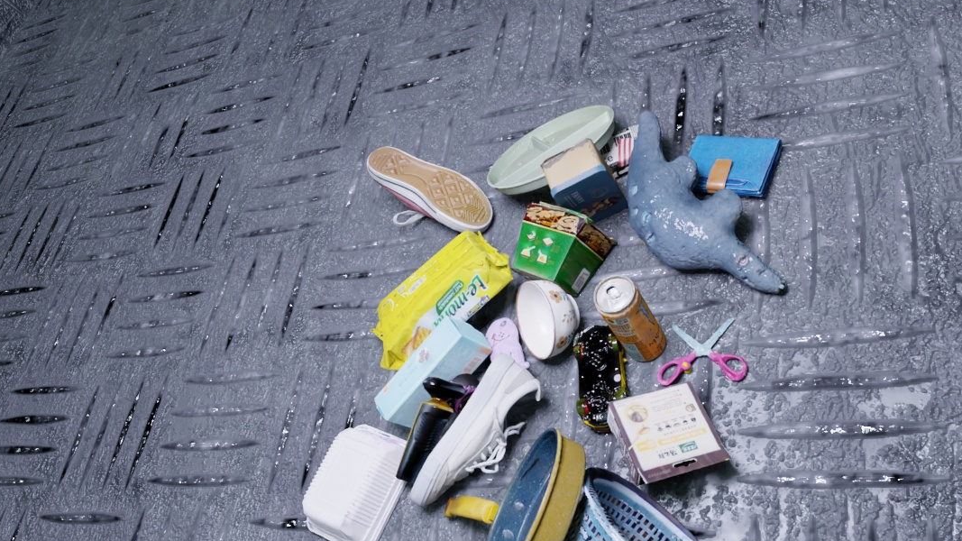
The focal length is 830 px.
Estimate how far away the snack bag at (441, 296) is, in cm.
126.6
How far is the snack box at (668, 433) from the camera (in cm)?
102.2
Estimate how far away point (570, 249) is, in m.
1.173
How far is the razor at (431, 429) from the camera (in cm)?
116.0
